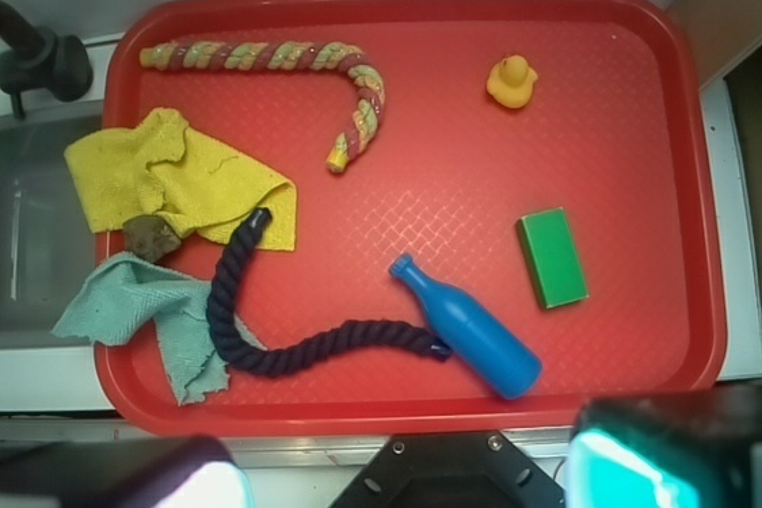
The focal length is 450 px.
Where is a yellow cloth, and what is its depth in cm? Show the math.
Position in the image: (125, 182)
Endpoints: (68, 164), (295, 186)
Apparent span = sqrt((295 - 68)^2 + (186 - 164)^2) = 228 px
Physical span ≈ 15.7 cm
Distance from the camera = focal length * physical span / apparent span = 450 * 15.7 / 228 = 31.0 cm
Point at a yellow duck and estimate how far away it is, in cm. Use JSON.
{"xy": [510, 80], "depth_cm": 29.9}
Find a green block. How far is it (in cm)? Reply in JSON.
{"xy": [544, 232], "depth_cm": 29.6}
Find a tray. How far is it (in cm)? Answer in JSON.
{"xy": [606, 144], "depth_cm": 31.4}
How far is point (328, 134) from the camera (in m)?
0.309
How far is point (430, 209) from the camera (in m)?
0.307
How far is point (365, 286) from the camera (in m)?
0.302
